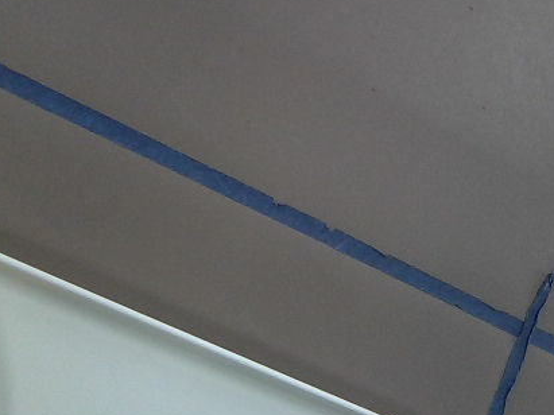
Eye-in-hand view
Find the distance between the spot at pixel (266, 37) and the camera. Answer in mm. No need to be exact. 321mm
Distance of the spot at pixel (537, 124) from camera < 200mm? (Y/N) N
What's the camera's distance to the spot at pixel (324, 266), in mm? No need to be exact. 327mm
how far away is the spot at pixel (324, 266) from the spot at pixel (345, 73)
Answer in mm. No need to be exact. 103mm
